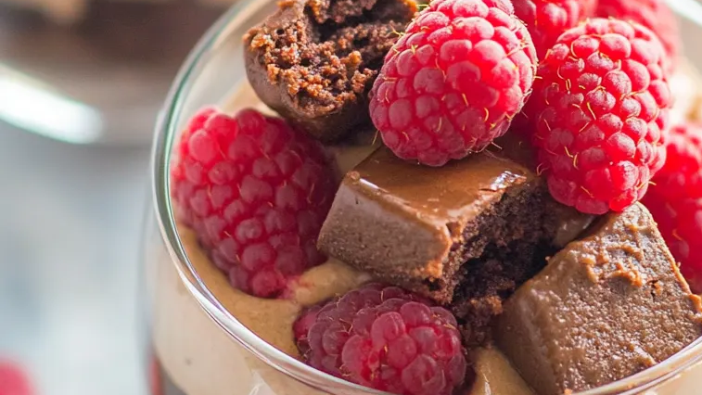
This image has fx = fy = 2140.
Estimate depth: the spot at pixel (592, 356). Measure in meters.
0.260 meters
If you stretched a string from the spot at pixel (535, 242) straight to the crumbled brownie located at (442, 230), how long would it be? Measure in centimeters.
2.0 centimeters
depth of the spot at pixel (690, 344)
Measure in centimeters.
26.1 centimeters
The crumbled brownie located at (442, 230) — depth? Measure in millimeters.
256 millimeters
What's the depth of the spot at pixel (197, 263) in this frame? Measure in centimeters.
27.8 centimeters
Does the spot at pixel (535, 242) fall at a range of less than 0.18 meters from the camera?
no
